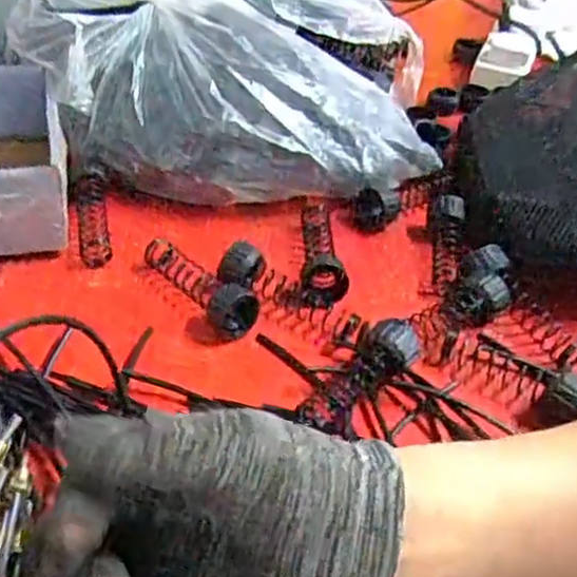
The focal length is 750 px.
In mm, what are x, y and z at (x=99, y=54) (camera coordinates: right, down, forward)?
(-146, -181, 568)

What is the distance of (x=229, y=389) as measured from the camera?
0.446 m

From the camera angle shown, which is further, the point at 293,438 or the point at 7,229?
the point at 7,229

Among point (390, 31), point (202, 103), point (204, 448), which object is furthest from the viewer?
point (390, 31)

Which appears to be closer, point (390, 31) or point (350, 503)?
point (350, 503)

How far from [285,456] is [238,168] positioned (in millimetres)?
340

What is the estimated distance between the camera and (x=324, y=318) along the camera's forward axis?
0.504m

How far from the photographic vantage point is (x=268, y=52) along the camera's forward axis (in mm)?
568

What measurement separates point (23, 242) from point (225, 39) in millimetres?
213

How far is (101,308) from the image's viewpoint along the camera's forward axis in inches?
19.29

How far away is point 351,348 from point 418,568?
0.218 metres

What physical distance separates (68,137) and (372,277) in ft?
0.814

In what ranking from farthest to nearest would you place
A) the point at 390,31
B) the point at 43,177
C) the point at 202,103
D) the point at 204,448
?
1. the point at 390,31
2. the point at 202,103
3. the point at 43,177
4. the point at 204,448

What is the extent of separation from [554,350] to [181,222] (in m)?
0.281

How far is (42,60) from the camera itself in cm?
58.2

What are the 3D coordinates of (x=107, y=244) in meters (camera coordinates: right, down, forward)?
(-0.128, -0.031, 0.519)

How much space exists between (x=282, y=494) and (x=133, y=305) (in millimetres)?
279

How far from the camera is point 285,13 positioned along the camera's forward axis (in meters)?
0.671

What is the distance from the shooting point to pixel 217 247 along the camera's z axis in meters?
0.581

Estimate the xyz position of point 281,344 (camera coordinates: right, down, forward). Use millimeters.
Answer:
(-5, 36, 487)

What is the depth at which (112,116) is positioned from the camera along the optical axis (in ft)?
1.823

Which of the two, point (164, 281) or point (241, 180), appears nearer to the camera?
point (164, 281)

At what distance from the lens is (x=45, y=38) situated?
577 millimetres
